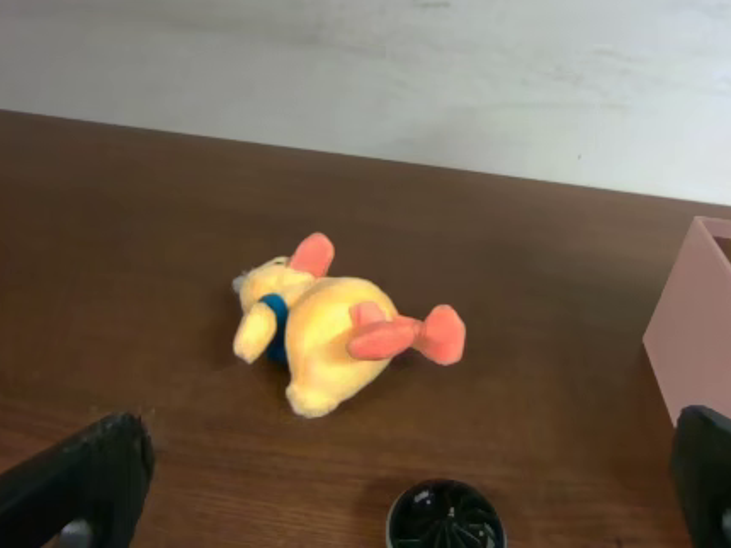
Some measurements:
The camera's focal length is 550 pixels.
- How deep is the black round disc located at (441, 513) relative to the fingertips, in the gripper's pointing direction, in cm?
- 9.5 centimetres
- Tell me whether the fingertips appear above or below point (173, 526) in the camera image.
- above
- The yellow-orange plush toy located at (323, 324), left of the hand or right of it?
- left
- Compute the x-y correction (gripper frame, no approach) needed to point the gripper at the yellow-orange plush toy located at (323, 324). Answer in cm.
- left by 4.6 centimetres, then down by 9.8 centimetres
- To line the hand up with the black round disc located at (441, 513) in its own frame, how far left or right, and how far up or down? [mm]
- right by 14 millimetres, then down by 143 millimetres
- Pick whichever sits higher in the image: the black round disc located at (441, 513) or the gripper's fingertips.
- the gripper's fingertips
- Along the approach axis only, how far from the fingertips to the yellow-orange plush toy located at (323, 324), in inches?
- 7.0 inches
